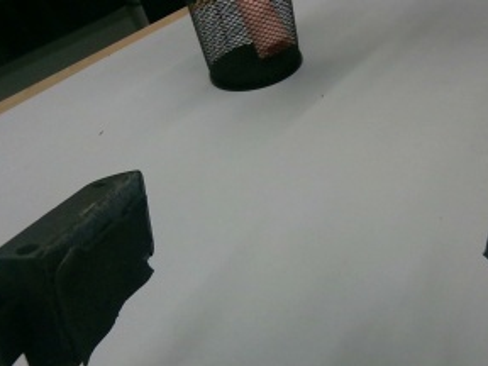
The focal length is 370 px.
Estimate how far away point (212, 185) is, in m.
0.224
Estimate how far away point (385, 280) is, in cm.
15.9
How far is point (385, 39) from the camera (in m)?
0.328
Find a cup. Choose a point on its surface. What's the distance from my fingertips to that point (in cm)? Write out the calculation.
Where the fingertips would meet: pixel (326, 210), depth ≈ 11.2 cm
Cup: pixel (246, 43), depth ≈ 29.3 cm
Ahead = object depth - fingertip depth = 29.3 - 11.2 = 18.1 cm
Right of the fingertips ≈ -4.7 cm
Down from the fingertips ≈ -13.0 cm
Straight-line distance = sqrt(ahead^2 + right^2 + down^2) = sqrt(18.1^2 + (-4.7)^2 + (-13.0)^2) = 22.8 cm
